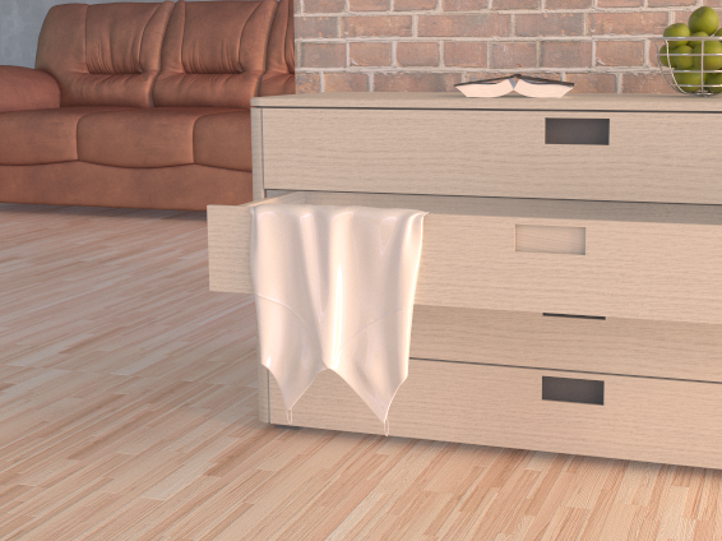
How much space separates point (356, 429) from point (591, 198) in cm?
60

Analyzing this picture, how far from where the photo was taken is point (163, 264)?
151 inches

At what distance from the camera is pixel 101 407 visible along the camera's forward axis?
2.28 metres

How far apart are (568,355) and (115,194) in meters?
3.37

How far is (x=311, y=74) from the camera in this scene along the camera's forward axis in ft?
8.01

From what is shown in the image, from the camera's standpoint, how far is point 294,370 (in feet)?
5.95

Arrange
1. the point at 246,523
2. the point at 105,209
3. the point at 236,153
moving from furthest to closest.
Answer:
the point at 105,209 → the point at 236,153 → the point at 246,523

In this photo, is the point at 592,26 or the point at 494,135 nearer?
the point at 494,135

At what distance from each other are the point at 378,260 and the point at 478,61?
2.42ft

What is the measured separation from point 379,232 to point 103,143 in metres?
3.37

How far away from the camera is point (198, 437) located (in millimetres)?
2095

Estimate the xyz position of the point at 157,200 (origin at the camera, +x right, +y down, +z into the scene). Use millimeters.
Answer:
(-857, -296, 4838)

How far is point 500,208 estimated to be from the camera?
2.02 m

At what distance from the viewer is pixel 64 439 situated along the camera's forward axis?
2.10m

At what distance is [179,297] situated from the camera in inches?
130

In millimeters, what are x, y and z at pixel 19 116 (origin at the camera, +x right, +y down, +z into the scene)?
(-1488, -674, 5026)

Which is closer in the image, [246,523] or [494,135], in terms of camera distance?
[246,523]

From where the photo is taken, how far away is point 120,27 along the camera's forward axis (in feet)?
18.3

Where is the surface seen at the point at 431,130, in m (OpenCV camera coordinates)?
(0.12, -0.23, 1.89)

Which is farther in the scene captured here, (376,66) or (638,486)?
(376,66)

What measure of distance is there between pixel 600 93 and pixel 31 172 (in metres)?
3.47

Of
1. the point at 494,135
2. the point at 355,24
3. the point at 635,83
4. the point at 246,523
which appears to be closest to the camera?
the point at 246,523

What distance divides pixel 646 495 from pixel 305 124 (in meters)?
0.84
